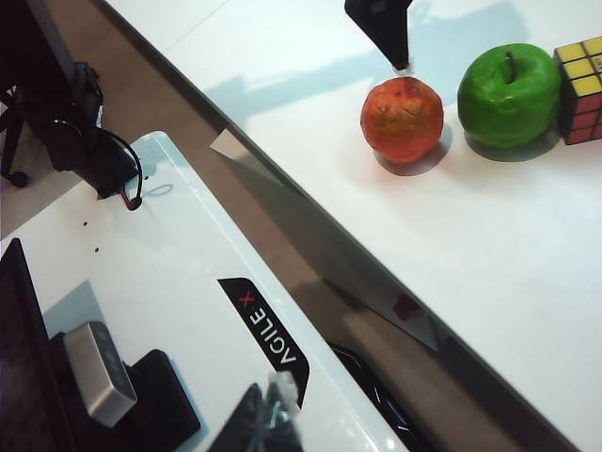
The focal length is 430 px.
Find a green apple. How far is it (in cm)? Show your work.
Location: (509, 93)
Edge pixels: (509, 44), (509, 147)
Size in pixels = 147 - 44 = 103 px
Real size ≈ 8.1 cm
Depth = focal length · real size / size in pixels = 430 · 8.1 / 103 = 33.8 cm
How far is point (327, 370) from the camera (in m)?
0.348
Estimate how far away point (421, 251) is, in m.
0.362
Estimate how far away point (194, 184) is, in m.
0.507
